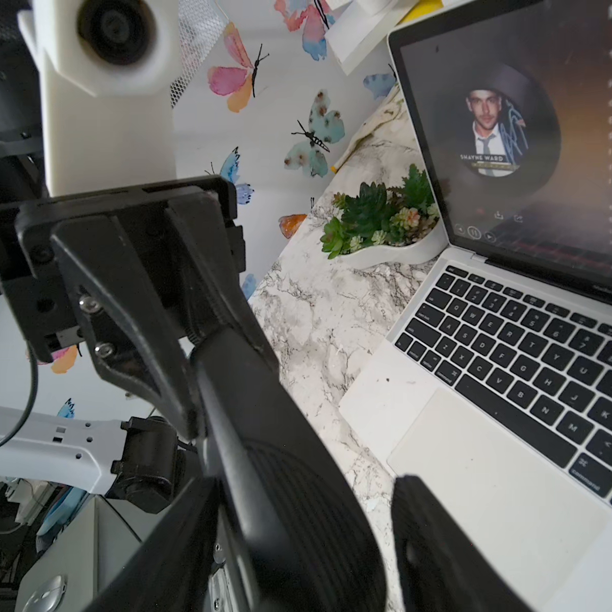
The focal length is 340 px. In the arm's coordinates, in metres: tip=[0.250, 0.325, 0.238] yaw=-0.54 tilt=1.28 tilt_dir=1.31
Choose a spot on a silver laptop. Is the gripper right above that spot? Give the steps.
Silver laptop: at (569, 383)
Spot straight below the gripper: (313, 502)
Error right in the image ≈ 0.063 m
Error up in the image ≈ 0.102 m
Image right, in the arm's axes = (cos(yaw), sin(yaw)) = (cos(-0.54), sin(-0.54)) = (0.858, -0.514)
Image up, in the arm's axes = (-sin(yaw), cos(yaw)) = (0.514, 0.858)
Move = error right × image right + error up × image up = 0.063 × (0.858, -0.514) + 0.102 × (0.514, 0.858) = (0.106, 0.055) m
Target = tip + move = (0.250, 0.325) + (0.106, 0.055) = (0.356, 0.380) m
Distance to move = √(0.106² + 0.055²) = 0.119 m
Lined up (within 0.02 m)? 0.119 ≥ 0.02, so no
